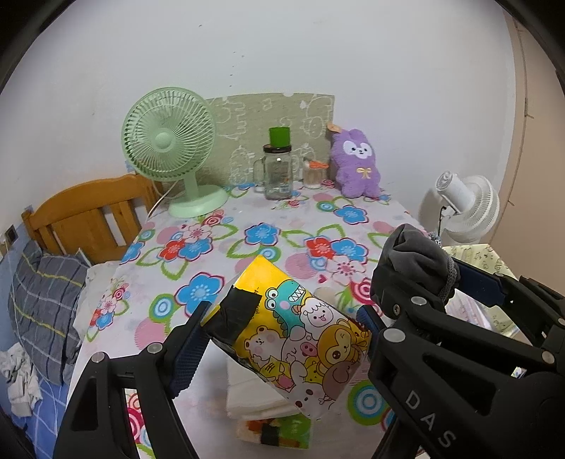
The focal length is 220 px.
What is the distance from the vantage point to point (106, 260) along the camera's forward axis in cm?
71.4

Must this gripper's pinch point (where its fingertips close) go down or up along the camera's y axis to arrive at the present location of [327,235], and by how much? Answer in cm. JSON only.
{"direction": "up", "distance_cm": 5.7}

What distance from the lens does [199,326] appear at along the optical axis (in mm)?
91

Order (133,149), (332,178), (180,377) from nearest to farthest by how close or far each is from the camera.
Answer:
(180,377) → (133,149) → (332,178)

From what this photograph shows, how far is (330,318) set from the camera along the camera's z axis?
94mm

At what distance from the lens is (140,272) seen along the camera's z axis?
1.157 ft

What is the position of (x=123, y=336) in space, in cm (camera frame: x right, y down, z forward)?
(-24.5, 13.6, 24.2)

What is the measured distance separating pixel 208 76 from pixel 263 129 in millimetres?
240

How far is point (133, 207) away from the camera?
0.632 m

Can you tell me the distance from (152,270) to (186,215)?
0.636ft

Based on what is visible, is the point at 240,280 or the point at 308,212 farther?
the point at 308,212

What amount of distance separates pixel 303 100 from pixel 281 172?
0.251m

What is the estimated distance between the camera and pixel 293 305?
0.096m

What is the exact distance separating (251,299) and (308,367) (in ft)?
0.134

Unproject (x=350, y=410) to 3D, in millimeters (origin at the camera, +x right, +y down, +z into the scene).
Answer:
(72, 178, 180)

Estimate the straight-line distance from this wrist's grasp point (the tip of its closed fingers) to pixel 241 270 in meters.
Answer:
0.240

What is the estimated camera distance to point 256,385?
0.174m

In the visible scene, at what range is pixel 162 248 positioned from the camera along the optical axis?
0.411 metres

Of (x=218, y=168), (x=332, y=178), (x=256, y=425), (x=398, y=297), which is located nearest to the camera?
(x=398, y=297)

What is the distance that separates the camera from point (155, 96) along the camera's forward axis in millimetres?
293

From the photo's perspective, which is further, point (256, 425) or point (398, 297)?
point (256, 425)

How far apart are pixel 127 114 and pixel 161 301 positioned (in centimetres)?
38.1

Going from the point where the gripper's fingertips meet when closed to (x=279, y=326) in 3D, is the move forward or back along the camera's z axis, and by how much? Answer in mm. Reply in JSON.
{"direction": "back", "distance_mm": 38}

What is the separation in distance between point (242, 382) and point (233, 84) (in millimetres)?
664

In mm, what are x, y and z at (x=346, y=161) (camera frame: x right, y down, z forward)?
(171, -236, 551)

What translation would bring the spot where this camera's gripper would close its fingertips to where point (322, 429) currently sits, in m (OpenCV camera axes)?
(0.039, 0.155, 0.035)

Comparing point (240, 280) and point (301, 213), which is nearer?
point (240, 280)
